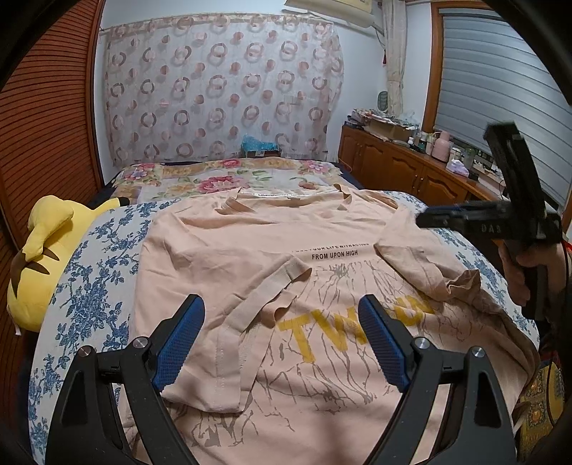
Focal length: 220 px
Could you check if point (338, 91) is closer to the camera than 100 cm? Write 1 for yes and 0 for no. Answer: 0
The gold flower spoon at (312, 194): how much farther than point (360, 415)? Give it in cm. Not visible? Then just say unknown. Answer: unknown
Point to the peach T-shirt, then give the depth in cm. Not visible? Then just say unknown. Answer: (250, 247), 25.0 cm
What's the camera depth reading for the wooden cabinet at (393, 168)? Give it in cm. Not visible? Then just say unknown. Answer: The camera is 143.7 cm from the wooden cabinet at (393, 168).
distance from camera to point (107, 274)? Give it in cm. Answer: Around 19.1 cm.
